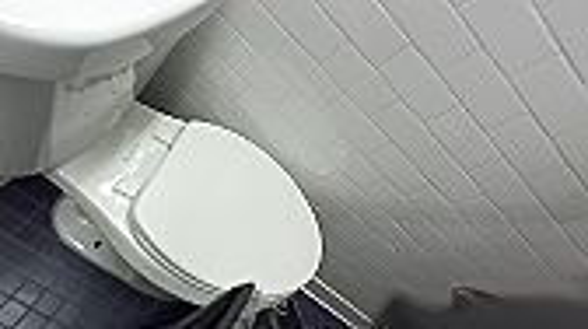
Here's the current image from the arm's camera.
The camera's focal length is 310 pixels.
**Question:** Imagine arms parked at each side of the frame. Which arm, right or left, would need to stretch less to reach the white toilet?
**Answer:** left

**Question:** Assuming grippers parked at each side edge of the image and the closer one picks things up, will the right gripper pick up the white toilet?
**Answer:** no

